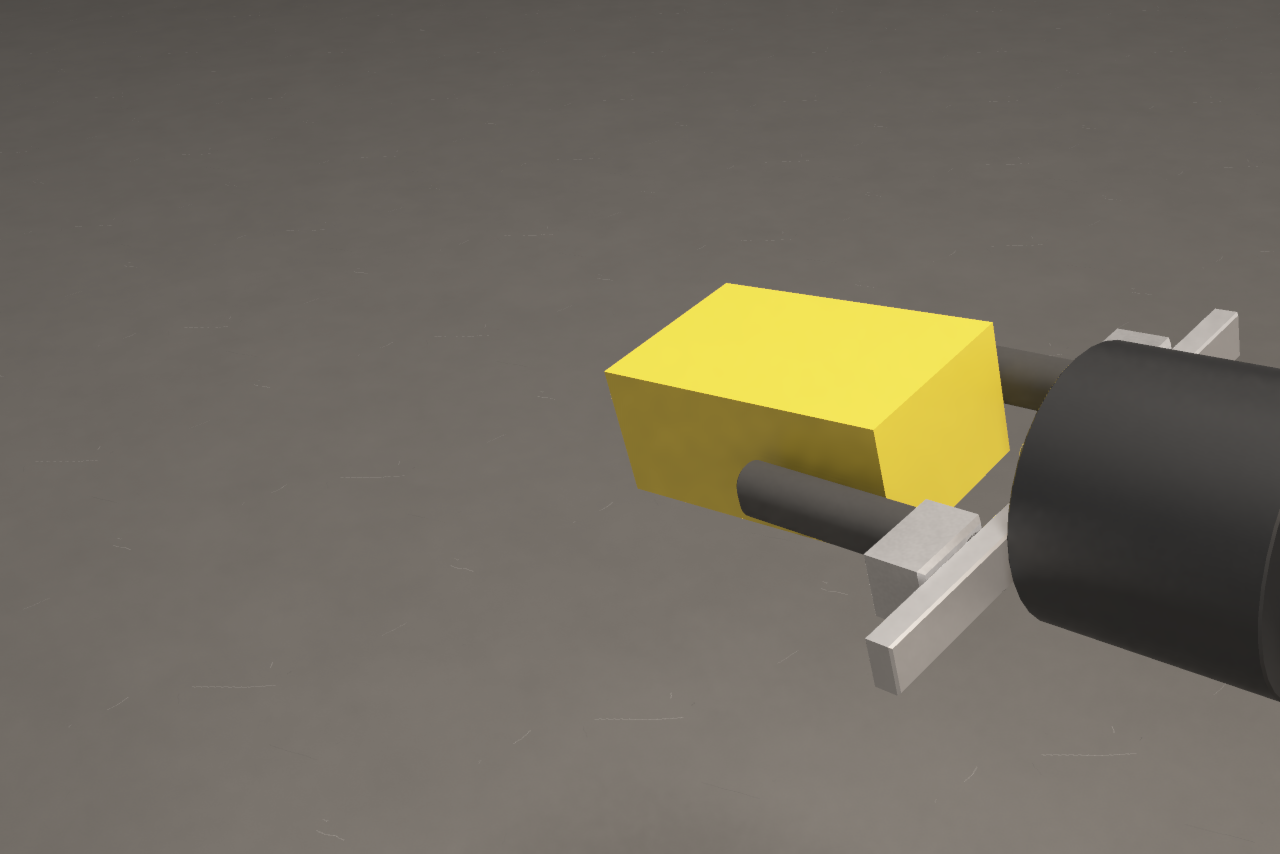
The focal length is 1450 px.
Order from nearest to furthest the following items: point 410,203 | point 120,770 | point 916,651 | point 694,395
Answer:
point 916,651
point 694,395
point 120,770
point 410,203

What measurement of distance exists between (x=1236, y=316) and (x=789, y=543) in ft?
1.561

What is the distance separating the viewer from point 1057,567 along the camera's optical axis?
0.869 ft

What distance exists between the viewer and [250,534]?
818mm

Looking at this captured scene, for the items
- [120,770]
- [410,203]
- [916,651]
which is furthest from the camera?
[410,203]

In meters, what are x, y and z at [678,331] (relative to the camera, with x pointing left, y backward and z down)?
(-0.009, -0.354, -0.023)

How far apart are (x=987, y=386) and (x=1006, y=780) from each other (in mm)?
344

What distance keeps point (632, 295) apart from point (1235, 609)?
0.865m

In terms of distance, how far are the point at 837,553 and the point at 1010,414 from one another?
0.193 metres

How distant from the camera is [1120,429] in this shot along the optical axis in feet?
0.844

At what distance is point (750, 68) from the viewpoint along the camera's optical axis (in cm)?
163.8

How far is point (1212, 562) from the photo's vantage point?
242mm

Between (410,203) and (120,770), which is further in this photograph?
(410,203)

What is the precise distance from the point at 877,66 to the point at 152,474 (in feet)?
3.359

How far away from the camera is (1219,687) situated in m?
0.664

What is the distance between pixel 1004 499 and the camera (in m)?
0.814

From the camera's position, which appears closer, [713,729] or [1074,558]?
[1074,558]

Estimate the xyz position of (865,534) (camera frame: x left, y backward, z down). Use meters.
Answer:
(-0.045, -0.289, 0.021)

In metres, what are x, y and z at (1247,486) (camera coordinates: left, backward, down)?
(-0.100, -0.239, 0.010)

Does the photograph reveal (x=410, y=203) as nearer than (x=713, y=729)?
No

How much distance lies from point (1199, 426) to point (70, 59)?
1.829 m

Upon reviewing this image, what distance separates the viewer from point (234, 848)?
0.603 m

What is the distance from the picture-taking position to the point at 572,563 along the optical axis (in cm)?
77.8
